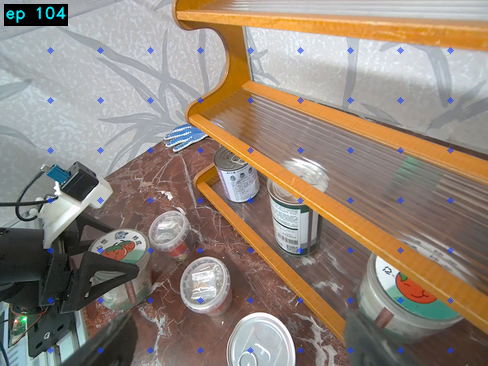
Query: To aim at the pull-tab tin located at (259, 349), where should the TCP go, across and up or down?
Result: 22 mm right, 166 mm down
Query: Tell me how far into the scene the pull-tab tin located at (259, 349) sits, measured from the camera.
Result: 249 mm
